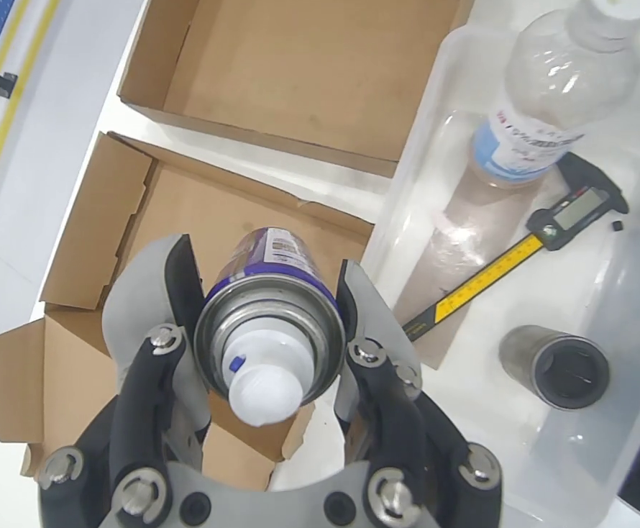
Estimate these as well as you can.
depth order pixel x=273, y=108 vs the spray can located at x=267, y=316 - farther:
pixel x=273, y=108
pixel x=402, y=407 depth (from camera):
8.2 centimetres
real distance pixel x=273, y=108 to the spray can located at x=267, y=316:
33.8 centimetres
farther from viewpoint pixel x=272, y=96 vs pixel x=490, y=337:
pixel x=272, y=96
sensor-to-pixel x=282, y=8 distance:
38.3 centimetres
